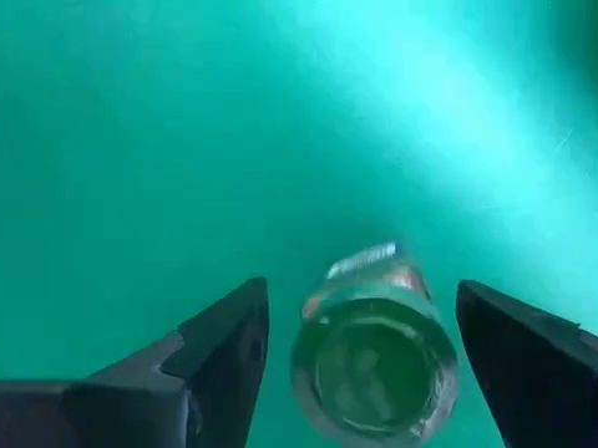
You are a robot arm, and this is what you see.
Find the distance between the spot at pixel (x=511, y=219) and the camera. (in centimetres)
18.6 centimetres
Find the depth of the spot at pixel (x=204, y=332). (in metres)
0.073 metres
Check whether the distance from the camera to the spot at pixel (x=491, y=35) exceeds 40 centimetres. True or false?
false
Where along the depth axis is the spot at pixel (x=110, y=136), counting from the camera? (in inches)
9.1 inches
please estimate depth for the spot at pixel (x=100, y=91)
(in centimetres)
23.0 centimetres
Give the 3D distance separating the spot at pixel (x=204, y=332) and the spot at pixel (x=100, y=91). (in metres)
0.205 metres
